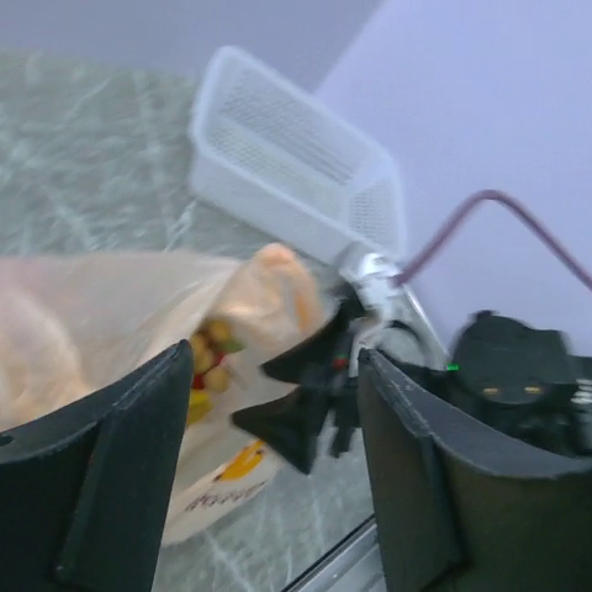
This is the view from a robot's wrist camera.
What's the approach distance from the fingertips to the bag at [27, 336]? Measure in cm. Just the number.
9.3
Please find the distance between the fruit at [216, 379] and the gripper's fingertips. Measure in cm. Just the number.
29.9
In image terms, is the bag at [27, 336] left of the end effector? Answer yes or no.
yes
